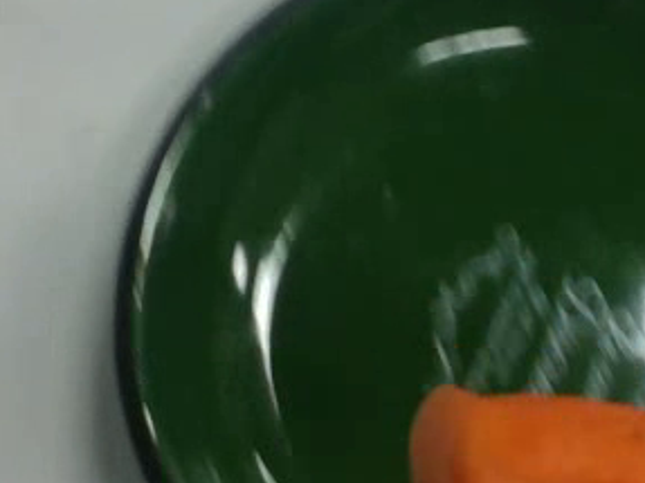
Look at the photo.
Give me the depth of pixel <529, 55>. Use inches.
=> ~14.8 in
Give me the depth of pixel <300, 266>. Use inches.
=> ~14.2 in
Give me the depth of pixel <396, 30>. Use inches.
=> ~14.6 in
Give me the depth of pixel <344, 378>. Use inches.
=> ~13.7 in
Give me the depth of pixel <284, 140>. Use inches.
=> ~14.4 in
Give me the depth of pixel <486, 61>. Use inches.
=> ~14.8 in
